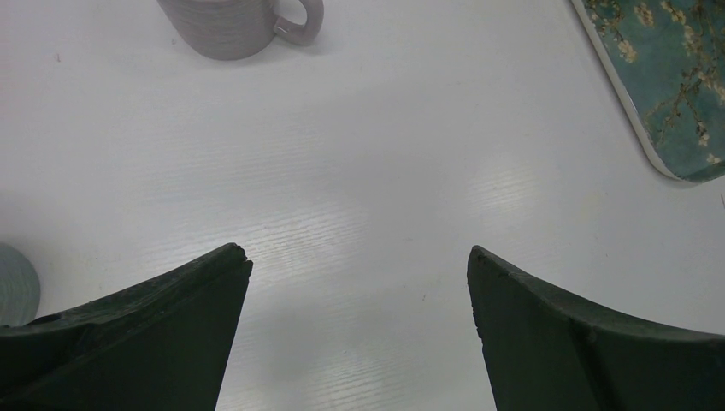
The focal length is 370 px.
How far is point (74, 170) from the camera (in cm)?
28.9
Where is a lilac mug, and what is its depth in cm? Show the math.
Position in the image: (226, 30)
Edge pixels: (177, 30), (320, 30)
Size in pixels = 320 - 177 = 143 px
Real size ≈ 11.4 cm
Distance = focal length × real size / size in pixels = 370 × 11.4 / 143 = 29.5 cm
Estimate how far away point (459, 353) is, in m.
0.31
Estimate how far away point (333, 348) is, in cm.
29.6
